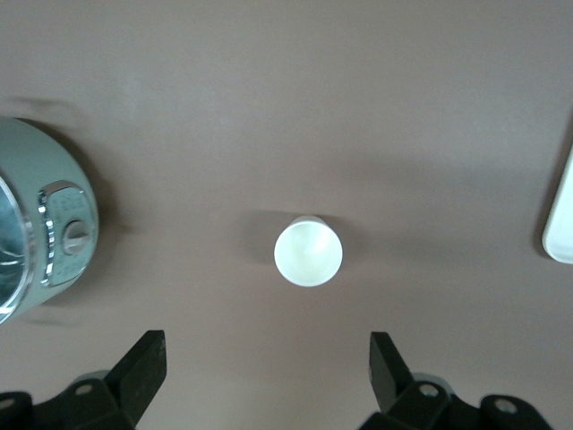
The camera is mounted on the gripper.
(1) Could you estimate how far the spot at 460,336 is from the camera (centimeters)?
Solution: 50.2 centimeters
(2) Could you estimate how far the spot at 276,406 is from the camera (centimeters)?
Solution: 53.8 centimeters
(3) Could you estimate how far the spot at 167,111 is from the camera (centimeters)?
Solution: 44.3 centimeters
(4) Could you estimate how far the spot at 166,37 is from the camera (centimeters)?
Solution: 42.3 centimeters
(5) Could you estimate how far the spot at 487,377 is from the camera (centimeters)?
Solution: 51.6 centimeters
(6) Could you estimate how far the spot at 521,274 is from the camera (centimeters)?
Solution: 47.8 centimeters
